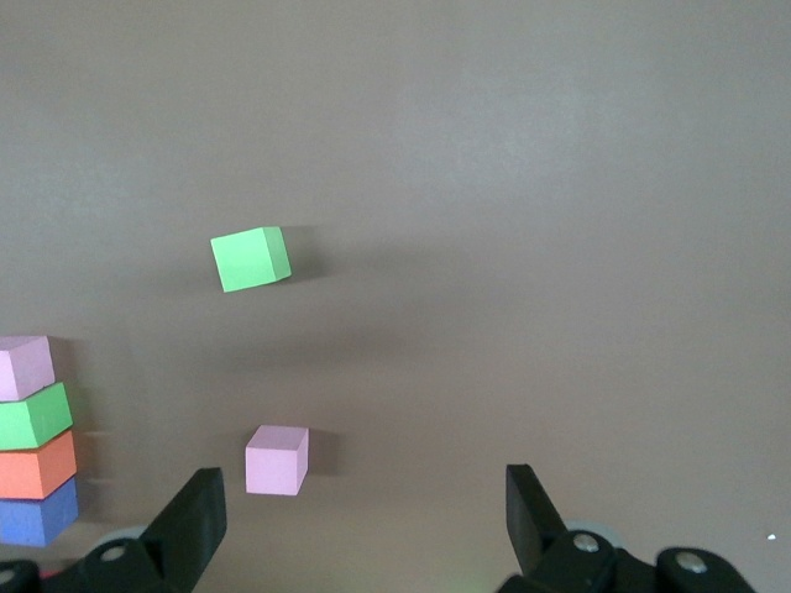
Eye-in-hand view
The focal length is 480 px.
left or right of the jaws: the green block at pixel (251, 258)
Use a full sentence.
Horizontally, the green block at pixel (251, 258) is offset from the gripper to the left.
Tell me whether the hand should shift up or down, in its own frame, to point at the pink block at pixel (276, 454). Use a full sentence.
To aim directly at the pink block at pixel (276, 454), the end effector must shift, in its own frame, down.
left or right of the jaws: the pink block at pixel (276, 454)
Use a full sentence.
Horizontally, the pink block at pixel (276, 454) is offset from the gripper to the left.
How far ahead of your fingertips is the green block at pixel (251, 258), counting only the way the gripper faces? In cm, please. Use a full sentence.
Only counting the approach direction, the green block at pixel (251, 258) is forward of the fingertip plane by 35.3 cm.
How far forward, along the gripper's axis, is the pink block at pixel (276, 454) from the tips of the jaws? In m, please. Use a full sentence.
The fingertips would draw level with the pink block at pixel (276, 454) after a forward move of 0.378 m.
